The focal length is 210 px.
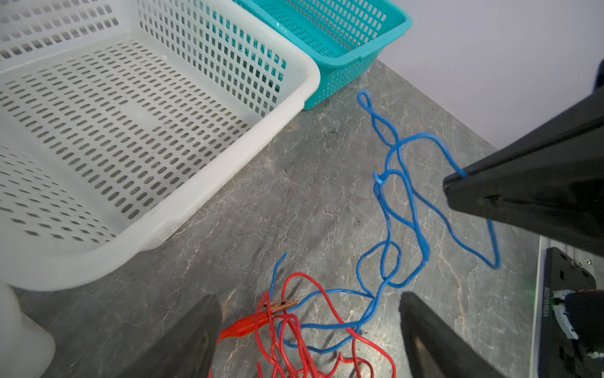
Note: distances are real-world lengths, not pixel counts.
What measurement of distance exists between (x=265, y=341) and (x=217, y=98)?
28.7 centimetres

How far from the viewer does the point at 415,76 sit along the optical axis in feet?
1.68

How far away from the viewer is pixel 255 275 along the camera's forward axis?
21.6cm

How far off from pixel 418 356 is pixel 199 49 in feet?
1.19

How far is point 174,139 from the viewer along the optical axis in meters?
0.26

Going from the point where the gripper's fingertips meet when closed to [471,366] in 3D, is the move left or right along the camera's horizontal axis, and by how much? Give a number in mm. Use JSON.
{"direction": "right", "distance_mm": 47}

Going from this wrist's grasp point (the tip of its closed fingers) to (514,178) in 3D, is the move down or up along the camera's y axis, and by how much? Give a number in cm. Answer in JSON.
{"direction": "up", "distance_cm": 5.4}

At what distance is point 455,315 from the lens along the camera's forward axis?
24.8 centimetres

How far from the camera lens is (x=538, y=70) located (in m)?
0.39

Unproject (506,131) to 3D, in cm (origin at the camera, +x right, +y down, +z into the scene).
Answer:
(44.0, -11.2, 46.6)

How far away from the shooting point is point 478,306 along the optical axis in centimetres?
26.0

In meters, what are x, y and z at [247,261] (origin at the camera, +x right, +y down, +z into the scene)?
(-0.061, 0.073, 0.220)

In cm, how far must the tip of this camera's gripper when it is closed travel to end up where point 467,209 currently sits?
10.5

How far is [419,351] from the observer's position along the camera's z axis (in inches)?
3.12

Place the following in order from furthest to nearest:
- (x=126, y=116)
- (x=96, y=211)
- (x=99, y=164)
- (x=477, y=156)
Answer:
(x=477, y=156), (x=126, y=116), (x=99, y=164), (x=96, y=211)

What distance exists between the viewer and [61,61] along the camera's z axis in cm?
26.9

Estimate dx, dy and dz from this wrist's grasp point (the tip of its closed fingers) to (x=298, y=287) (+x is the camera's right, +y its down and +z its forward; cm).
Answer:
(-0.7, 4.8, 12.6)

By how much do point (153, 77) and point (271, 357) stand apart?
1.146ft

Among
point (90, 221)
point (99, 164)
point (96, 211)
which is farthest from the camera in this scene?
point (99, 164)

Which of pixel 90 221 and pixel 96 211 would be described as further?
pixel 96 211

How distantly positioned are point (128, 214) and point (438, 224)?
376mm

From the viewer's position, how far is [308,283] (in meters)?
0.23

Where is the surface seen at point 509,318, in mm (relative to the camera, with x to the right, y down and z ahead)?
(252, 154, 262)

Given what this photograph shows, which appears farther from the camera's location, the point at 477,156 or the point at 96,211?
the point at 477,156

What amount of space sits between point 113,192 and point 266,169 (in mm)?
159

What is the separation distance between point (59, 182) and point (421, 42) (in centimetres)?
63.0

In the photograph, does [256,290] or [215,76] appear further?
[215,76]
